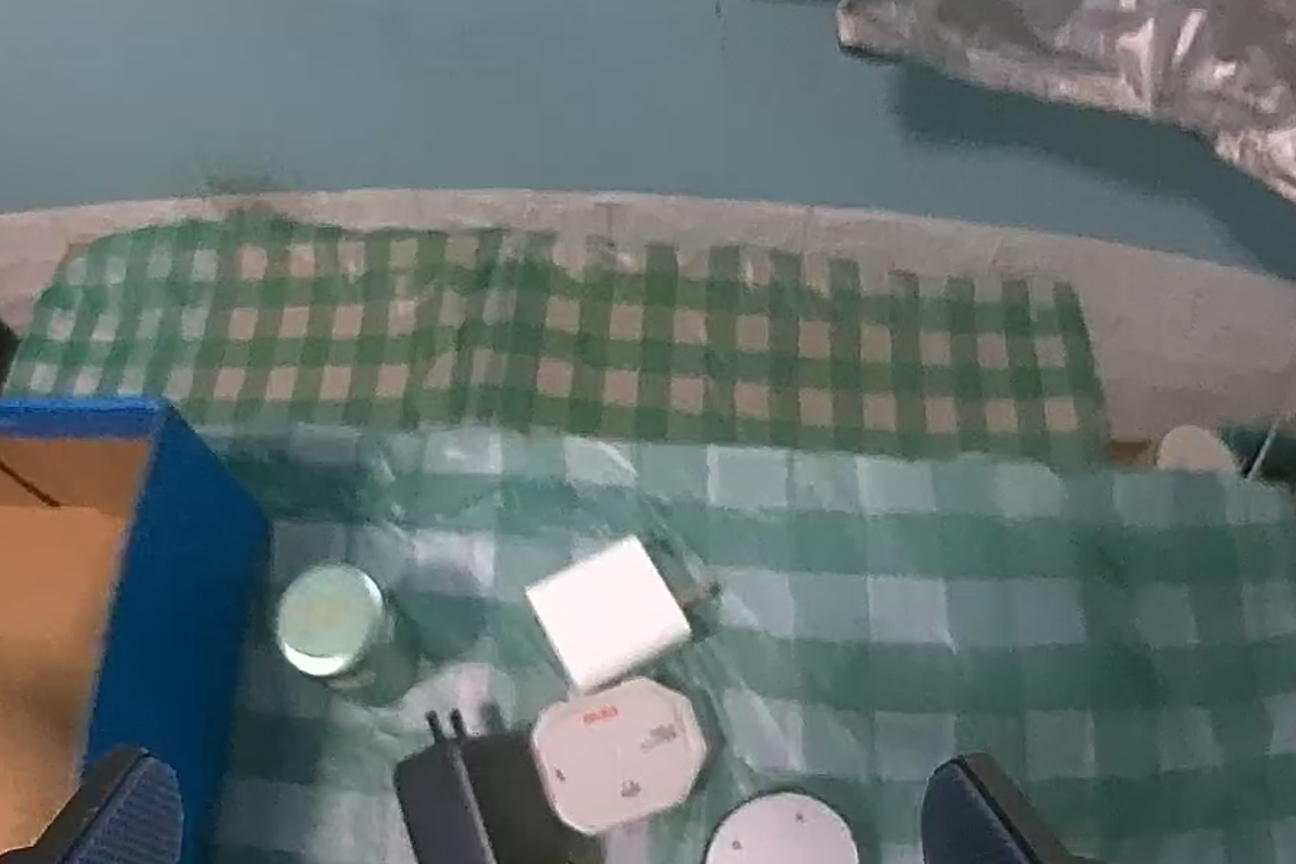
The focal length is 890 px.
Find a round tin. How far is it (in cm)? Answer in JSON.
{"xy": [335, 620], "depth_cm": 31.5}
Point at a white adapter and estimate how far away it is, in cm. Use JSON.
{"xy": [624, 764], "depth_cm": 32.6}
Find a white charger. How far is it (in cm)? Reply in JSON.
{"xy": [606, 631], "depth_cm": 34.2}
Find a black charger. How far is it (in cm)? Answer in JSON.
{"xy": [475, 827], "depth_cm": 29.2}
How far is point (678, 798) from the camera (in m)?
0.320
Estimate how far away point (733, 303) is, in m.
0.816
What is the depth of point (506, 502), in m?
0.395
